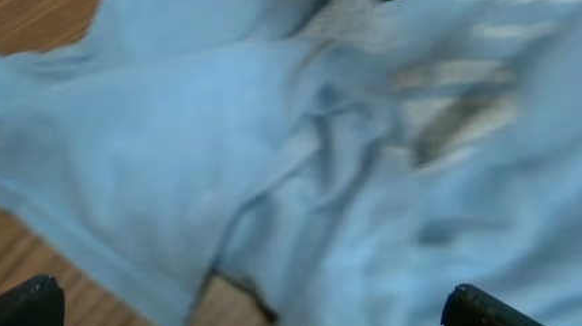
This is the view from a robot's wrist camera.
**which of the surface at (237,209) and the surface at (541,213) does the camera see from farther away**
the surface at (541,213)

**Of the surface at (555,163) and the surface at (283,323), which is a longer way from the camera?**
the surface at (555,163)

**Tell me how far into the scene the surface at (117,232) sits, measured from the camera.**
7.1 inches

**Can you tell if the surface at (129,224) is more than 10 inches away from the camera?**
nope

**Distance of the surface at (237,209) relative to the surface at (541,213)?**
5.9 inches

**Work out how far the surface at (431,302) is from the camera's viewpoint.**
7.8 inches

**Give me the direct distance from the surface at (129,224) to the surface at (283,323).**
2.9 inches

